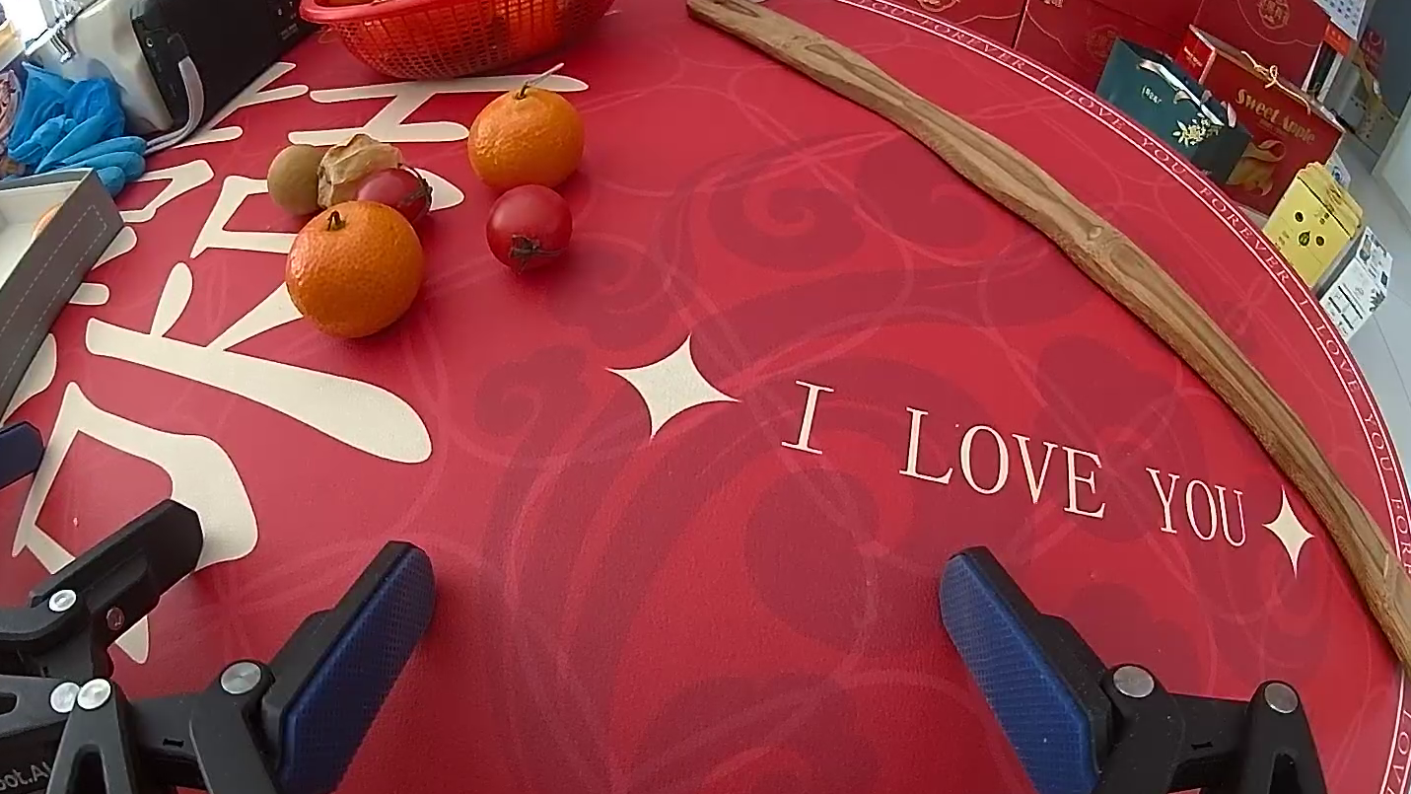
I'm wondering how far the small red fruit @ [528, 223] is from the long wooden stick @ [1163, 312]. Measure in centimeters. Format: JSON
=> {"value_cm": 19.1}
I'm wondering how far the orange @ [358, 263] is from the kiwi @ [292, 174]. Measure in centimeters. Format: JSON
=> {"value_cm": 7.3}
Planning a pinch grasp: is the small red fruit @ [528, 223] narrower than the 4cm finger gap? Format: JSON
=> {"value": true}
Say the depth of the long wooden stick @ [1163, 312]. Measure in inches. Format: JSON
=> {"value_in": 5.8}
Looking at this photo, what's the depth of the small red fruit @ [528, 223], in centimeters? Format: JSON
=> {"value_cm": 14.8}
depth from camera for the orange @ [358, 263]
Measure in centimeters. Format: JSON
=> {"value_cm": 13.3}
